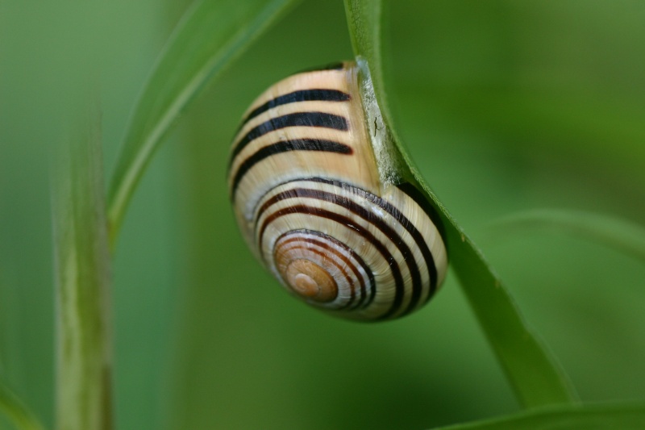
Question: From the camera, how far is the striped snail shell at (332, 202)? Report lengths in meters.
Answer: ~0.080 m

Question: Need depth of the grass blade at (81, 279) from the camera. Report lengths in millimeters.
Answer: ~74 mm

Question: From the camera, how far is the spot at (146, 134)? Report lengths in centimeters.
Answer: ~7.6 cm

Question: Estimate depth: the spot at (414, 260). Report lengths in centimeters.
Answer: ~7.9 cm

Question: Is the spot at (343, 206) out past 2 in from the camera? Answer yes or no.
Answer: yes

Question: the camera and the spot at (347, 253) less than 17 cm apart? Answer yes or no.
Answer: yes

